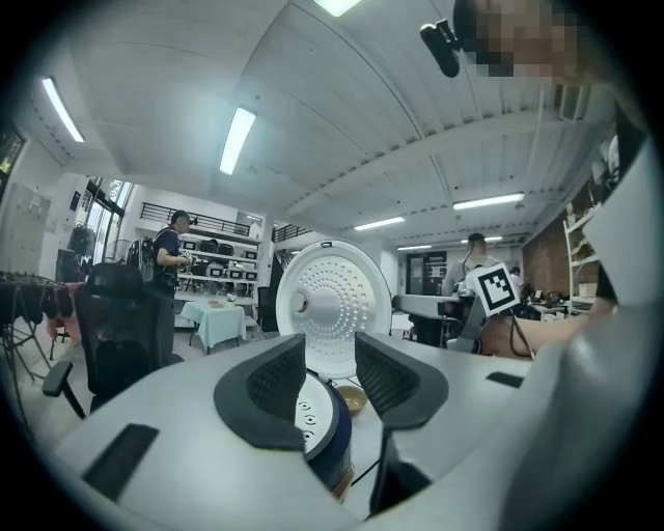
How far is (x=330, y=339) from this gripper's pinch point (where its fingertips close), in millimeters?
214

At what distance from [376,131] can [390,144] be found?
0.292 m

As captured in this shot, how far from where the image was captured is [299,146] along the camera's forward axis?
1.800 meters

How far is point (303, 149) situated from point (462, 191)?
2.844m

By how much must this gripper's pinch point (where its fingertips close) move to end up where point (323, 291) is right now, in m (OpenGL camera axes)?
(-0.023, -0.012, -0.205)

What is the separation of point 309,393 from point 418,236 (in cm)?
566.8

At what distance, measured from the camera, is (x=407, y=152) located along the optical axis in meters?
1.626

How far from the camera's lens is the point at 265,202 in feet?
11.262

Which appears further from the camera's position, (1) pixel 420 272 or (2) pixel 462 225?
(1) pixel 420 272

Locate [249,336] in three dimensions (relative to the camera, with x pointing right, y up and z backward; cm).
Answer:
(-145.3, -137.7, -245.6)

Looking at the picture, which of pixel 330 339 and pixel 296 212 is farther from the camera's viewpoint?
pixel 296 212

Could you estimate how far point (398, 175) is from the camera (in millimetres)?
2231

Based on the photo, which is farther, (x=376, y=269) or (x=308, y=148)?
(x=308, y=148)

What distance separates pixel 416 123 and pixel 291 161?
1.745 metres

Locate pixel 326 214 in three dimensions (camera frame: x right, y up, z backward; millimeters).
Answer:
(-114, 1191, -3963)

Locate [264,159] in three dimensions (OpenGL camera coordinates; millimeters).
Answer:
(-998, 1514, -2006)

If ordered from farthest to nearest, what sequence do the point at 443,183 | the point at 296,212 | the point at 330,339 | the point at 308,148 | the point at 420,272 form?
the point at 420,272, the point at 296,212, the point at 443,183, the point at 308,148, the point at 330,339

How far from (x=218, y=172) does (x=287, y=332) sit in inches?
123.15

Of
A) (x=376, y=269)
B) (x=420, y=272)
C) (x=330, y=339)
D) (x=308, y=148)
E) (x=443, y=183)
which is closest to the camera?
(x=376, y=269)

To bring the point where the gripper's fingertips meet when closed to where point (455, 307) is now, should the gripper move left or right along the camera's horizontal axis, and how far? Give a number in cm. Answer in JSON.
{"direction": "right", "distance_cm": 17.0}

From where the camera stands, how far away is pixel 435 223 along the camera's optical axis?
12.343 ft

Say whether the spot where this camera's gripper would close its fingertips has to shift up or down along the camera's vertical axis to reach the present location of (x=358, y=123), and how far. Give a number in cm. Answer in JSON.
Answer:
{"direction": "up", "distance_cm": 158.1}

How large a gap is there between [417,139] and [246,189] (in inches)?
121.76

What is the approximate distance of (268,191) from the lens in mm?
2948

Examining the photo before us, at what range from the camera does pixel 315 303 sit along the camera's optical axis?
320 mm

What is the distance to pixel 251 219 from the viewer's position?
8216 mm

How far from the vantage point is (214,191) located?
2.712m
